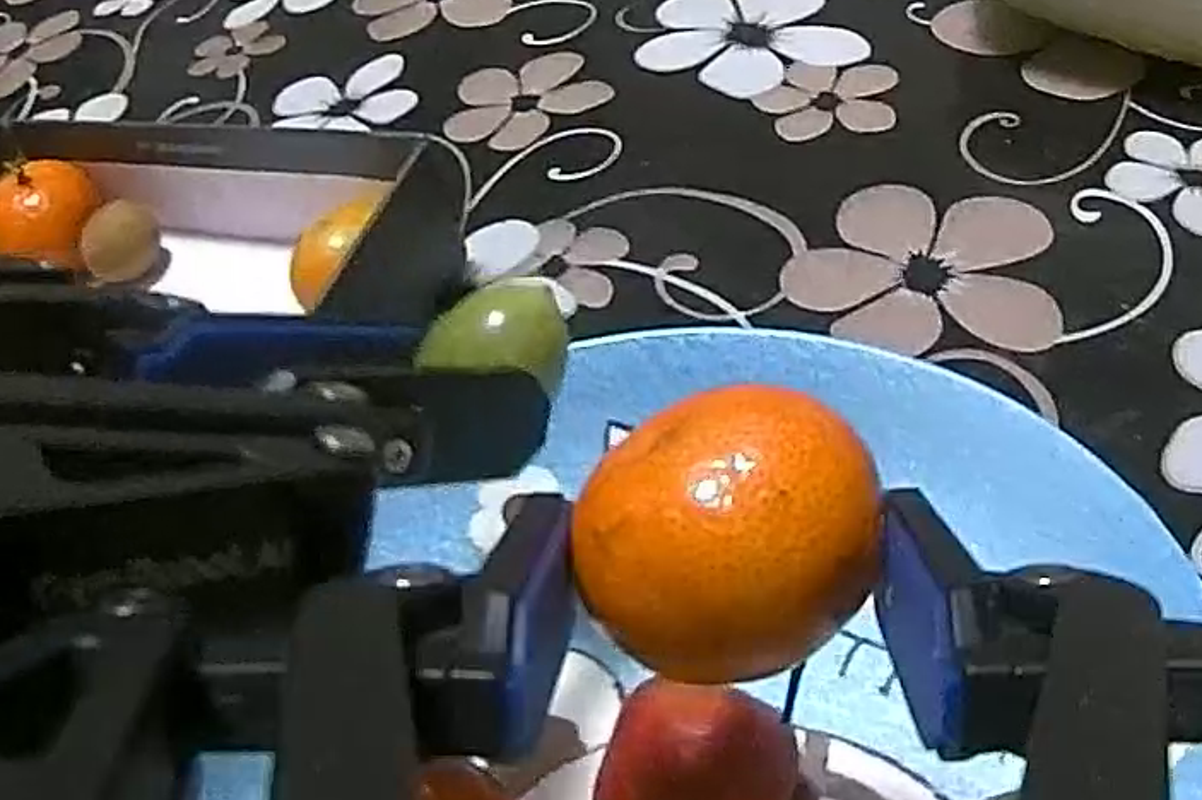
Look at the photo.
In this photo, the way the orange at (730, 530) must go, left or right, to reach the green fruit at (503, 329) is left.
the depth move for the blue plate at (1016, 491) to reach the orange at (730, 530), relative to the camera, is closer
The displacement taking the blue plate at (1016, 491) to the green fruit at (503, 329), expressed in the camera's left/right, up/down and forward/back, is 10 cm left, 3 cm up and 2 cm back.
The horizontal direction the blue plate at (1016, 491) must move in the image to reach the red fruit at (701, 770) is left.
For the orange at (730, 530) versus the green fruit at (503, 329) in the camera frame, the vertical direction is down.
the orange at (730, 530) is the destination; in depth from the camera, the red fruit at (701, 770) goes closer
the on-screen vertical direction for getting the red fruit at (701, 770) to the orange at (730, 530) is up
